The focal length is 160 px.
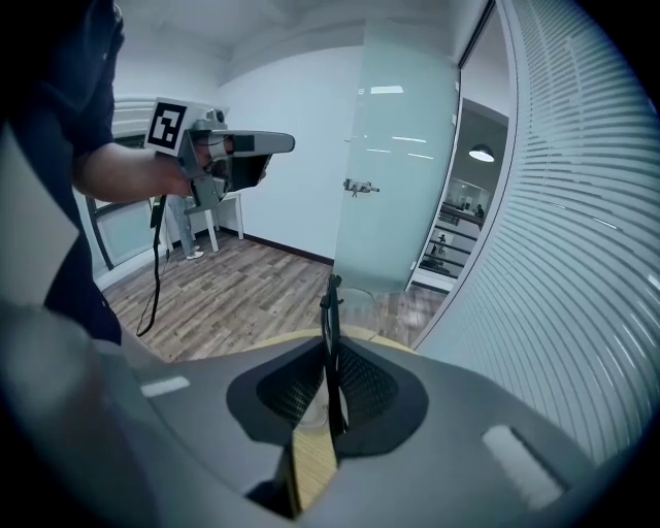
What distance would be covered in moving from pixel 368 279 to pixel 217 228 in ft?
9.034

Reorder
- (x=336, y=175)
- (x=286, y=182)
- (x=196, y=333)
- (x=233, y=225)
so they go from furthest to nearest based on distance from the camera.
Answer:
1. (x=233, y=225)
2. (x=286, y=182)
3. (x=336, y=175)
4. (x=196, y=333)

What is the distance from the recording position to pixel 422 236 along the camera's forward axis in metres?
1.364

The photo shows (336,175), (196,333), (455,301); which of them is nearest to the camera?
(455,301)

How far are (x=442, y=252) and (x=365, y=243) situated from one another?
3.886 feet

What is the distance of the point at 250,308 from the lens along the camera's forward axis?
1.229m

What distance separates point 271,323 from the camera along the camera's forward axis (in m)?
1.154

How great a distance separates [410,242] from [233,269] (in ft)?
6.309

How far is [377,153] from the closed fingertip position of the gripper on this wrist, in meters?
1.106

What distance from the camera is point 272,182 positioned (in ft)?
5.718

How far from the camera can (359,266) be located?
130.3cm

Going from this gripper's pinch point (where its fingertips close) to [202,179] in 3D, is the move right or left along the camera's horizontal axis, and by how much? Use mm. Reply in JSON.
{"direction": "left", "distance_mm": 157}

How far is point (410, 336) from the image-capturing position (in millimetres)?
1182

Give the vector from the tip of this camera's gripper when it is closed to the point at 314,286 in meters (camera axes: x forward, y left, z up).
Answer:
(1.498, 0.183, -0.196)

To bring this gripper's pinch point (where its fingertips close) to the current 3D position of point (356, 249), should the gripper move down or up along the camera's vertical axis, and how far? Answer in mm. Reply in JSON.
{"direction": "up", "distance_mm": 157}

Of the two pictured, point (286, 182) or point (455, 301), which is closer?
point (455, 301)

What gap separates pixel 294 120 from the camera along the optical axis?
131.4cm

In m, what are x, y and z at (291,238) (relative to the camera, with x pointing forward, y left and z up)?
(2.029, 0.547, 0.317)

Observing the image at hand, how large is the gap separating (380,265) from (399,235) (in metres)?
0.317

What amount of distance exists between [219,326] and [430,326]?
4.821ft

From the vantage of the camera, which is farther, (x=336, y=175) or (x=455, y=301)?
(x=336, y=175)

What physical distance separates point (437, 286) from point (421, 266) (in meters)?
0.319

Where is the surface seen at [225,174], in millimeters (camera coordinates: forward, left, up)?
(169, 144, 118)

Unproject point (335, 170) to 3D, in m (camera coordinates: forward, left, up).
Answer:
(1.454, -0.035, 0.938)

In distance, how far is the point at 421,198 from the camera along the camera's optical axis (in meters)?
1.142

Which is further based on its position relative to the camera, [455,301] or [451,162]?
[451,162]

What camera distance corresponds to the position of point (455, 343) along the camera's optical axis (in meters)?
0.490
